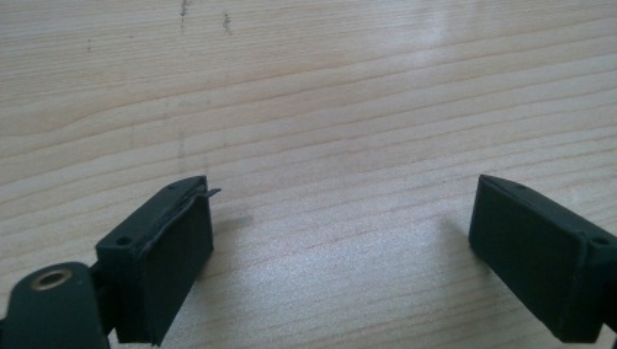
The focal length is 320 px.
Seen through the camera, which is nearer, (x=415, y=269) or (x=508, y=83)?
(x=415, y=269)

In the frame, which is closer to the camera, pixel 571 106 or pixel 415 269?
pixel 415 269

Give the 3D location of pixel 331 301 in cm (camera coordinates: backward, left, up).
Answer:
(-9.8, -0.7, -3.9)

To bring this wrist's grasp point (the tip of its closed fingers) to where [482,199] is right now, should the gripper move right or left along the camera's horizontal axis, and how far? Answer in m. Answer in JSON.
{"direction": "right", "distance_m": 0.038}

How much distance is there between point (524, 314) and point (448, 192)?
0.044m

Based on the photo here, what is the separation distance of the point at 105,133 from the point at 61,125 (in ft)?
0.063

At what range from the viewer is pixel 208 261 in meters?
0.103

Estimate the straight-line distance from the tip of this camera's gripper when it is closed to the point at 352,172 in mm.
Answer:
11

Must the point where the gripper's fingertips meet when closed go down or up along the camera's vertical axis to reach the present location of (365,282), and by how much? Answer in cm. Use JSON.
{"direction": "down", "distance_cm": 2.7}

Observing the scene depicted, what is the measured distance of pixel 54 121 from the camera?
5.04 inches

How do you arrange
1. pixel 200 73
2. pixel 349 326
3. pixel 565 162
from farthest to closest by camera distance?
pixel 200 73, pixel 565 162, pixel 349 326

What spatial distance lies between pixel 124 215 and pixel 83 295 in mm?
64

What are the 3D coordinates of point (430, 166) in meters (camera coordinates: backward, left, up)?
(-0.118, -0.045, 0.003)

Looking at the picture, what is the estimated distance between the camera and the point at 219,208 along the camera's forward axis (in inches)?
4.38

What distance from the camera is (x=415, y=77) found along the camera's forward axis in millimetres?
137

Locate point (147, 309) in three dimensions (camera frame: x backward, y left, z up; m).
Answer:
(-0.061, 0.031, -0.026)

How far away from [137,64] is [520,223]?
0.156 meters

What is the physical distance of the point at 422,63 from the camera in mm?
141

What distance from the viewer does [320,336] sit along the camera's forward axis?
0.308 ft

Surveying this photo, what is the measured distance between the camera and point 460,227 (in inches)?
4.27

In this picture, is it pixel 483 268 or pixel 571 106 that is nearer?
pixel 483 268

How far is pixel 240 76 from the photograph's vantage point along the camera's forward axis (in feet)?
0.451

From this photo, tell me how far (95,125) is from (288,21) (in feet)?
0.322

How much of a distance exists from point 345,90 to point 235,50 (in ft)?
0.181

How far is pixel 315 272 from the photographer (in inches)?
4.00

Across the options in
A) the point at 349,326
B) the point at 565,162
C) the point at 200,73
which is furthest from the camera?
the point at 200,73

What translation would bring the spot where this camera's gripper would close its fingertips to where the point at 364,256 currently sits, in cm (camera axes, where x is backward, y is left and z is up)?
(1.0, -0.9, -1.9)
